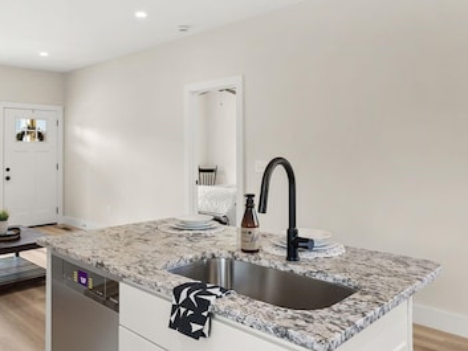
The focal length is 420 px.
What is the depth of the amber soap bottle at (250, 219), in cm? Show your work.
Opposite edges: (250, 193), (250, 253)
Physical span: about 26.6 cm
Span in the image = 253 - 193 = 60 px
Depth = focal length * physical span / span in the image = 420 * 26.6 / 60 = 186.2 cm
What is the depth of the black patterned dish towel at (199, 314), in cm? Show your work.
Opposite edges: (208, 283), (183, 335)
Physical span: about 16.3 cm
Span in the image = sqrt((208 - 183)^2 + (335 - 283)^2) = 58 px
Depth = focal length * physical span / span in the image = 420 * 16.3 / 58 = 118.0 cm
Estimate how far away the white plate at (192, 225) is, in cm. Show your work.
Opposite edges: (171, 226), (219, 225)
Physical span: about 24.2 cm
Span in the image = sqrt((219 - 171)^2 + (226 - 225)^2) = 48 px
Depth = focal length * physical span / span in the image = 420 * 24.2 / 48 = 211.8 cm
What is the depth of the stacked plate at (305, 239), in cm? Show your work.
Opposite edges: (274, 239), (334, 242)
Physical span: about 24.2 cm
Span in the image = sqrt((334 - 274)^2 + (242 - 239)^2) = 60 px
Depth = focal length * physical span / span in the image = 420 * 24.2 / 60 = 169.4 cm
